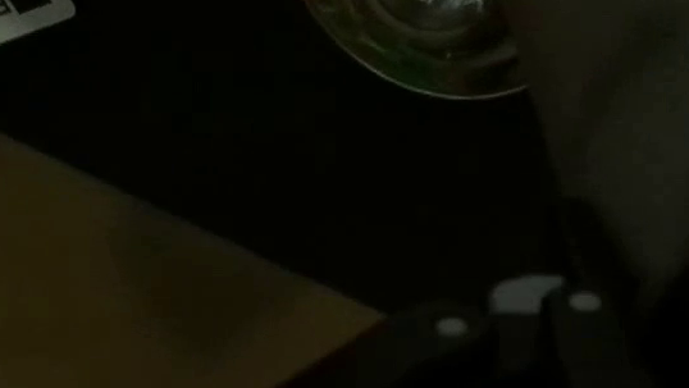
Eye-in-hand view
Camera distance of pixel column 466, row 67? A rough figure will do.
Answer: 0.35 metres.
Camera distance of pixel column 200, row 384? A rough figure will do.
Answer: 0.49 metres.
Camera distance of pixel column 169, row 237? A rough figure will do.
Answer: 0.55 metres.
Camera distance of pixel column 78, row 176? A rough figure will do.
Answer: 0.57 metres.
